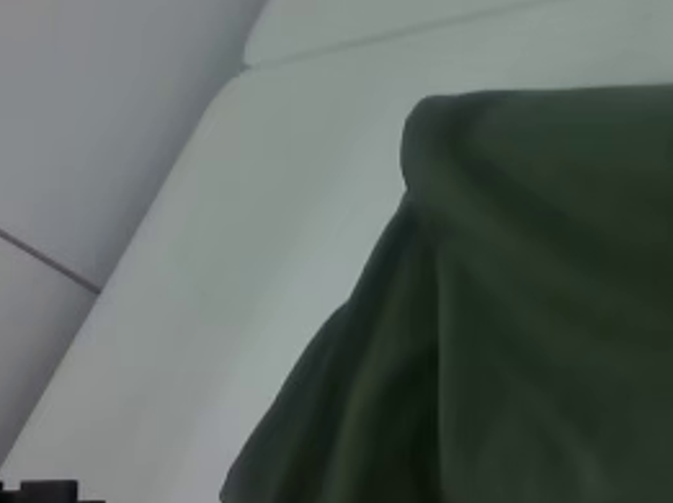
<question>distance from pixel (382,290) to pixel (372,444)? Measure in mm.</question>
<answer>Around 62 millimetres, point to point.</answer>
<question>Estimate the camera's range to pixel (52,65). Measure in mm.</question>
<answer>Approximately 947 millimetres.</answer>
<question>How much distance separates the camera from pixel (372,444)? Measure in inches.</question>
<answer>Depth: 21.9 inches.</answer>
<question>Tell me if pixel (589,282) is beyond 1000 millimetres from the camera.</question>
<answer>no</answer>
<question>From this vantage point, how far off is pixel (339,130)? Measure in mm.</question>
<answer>The depth is 798 millimetres.</answer>
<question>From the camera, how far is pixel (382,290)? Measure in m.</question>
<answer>Pixel (382,290) sits about 0.588 metres away.</answer>
